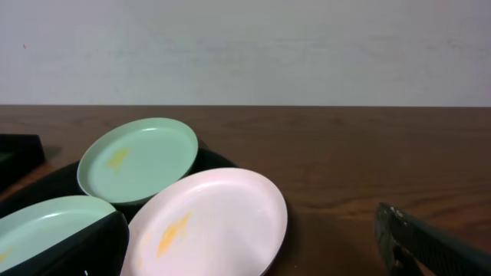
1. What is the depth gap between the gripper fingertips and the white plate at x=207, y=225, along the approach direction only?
14.7 cm
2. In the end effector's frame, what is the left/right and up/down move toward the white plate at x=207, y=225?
4.2 cm left / 14.1 cm down
